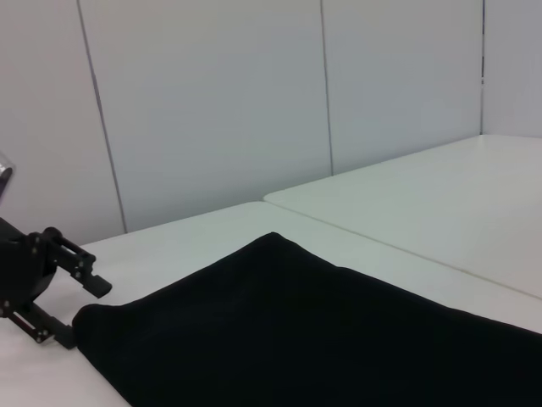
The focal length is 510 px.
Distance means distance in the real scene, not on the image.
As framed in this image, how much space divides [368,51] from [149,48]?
0.407 metres

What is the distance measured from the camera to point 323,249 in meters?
0.615

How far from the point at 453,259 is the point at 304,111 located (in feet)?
1.509

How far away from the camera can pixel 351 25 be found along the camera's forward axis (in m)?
0.924

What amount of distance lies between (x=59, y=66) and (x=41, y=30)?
0.169 feet

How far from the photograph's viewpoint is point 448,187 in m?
0.806

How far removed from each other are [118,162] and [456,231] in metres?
0.503

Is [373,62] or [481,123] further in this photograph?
[481,123]

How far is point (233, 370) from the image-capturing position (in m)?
0.386

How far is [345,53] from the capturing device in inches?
36.74

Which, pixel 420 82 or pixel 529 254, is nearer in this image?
pixel 529 254

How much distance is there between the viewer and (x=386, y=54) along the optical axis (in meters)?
0.977

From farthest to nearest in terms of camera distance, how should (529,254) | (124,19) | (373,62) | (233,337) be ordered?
1. (373,62)
2. (124,19)
3. (529,254)
4. (233,337)

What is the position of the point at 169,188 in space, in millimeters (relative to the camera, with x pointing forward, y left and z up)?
(846, 175, 26)

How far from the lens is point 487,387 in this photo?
341mm

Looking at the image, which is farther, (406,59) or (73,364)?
(406,59)

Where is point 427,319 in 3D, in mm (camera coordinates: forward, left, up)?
(432, -126, -96)

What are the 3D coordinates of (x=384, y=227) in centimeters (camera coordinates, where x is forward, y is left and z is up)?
(66.4, -14.0, -3.0)

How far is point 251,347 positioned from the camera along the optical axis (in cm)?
41.3

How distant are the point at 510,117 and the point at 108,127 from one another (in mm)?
810

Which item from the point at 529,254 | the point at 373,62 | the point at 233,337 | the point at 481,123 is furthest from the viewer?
the point at 481,123

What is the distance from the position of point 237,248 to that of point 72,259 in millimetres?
228

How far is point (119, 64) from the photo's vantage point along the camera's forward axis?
76.6 cm
